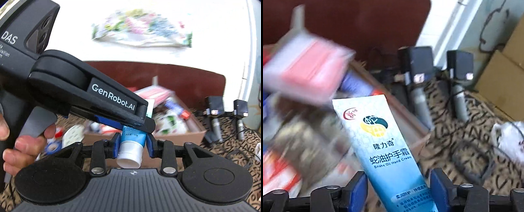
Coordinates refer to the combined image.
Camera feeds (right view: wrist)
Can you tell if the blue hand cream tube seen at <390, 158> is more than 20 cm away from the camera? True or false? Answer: False.
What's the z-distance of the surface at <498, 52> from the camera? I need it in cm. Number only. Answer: 124.9
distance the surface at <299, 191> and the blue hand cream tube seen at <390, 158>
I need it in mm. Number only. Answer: 113
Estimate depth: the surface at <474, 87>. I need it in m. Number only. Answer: 1.378
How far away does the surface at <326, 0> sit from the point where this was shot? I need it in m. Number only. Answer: 0.442
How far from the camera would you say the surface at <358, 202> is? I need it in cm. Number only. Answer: 11.0
